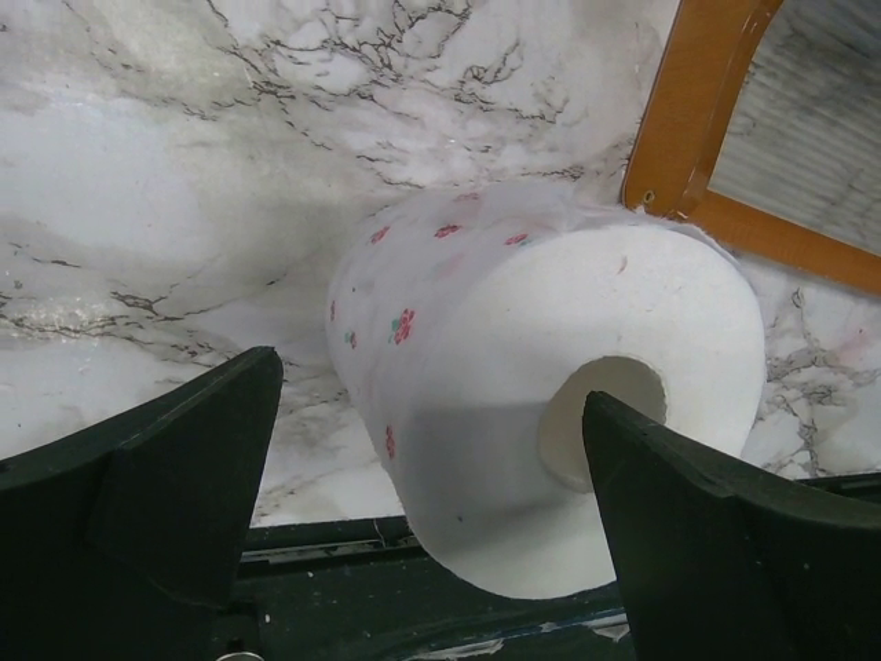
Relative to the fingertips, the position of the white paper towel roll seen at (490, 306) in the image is higher.
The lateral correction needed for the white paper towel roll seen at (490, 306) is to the right.
